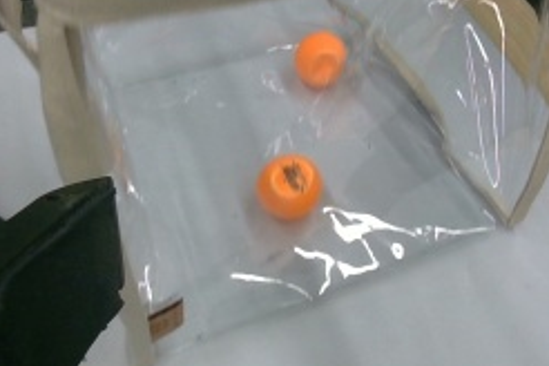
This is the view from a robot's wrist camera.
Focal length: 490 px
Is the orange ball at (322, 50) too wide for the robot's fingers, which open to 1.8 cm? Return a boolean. true
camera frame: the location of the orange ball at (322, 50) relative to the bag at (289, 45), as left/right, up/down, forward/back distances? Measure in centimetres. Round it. right by 3 cm / down by 1 cm / back by 4 cm
